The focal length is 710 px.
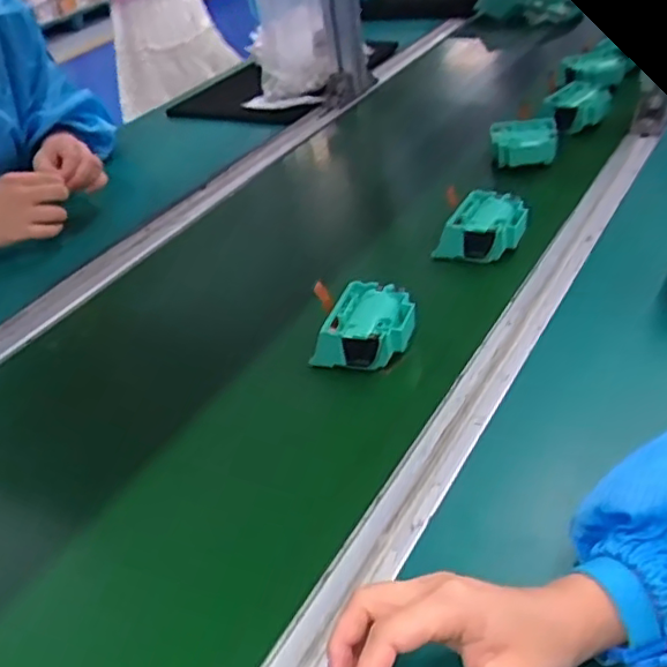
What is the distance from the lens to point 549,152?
0.805 metres

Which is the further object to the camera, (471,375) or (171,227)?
(171,227)

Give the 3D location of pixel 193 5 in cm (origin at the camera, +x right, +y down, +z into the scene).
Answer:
(-48.1, -112.6, 243.7)

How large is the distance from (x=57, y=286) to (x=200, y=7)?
2022 mm

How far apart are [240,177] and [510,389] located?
1.674ft

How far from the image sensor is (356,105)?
105.8 centimetres

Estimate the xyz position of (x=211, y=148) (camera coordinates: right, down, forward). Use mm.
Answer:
(-198, -302, 1158)

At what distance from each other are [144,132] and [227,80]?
16.4 centimetres

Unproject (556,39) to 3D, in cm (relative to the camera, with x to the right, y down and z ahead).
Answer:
(34.3, -45.1, 109.1)

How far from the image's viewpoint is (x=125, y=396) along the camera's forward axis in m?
0.691

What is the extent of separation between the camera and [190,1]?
2429 millimetres

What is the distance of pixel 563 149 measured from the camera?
829 mm

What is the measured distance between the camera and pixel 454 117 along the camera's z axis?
3.281 feet

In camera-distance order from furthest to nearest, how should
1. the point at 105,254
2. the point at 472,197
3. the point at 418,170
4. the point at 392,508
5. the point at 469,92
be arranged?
the point at 469,92 > the point at 418,170 > the point at 105,254 > the point at 472,197 > the point at 392,508

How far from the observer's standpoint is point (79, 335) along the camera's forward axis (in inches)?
26.05

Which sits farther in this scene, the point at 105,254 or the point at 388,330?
the point at 105,254

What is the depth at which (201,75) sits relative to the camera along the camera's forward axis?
255.1cm

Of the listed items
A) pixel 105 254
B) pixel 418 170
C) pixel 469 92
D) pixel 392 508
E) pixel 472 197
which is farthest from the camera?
pixel 469 92

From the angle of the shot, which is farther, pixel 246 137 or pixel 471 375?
pixel 246 137

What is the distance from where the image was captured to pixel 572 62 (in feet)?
3.121

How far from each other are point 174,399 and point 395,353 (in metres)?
0.248

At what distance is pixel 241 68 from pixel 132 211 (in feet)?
1.645

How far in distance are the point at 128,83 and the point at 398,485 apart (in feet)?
8.102
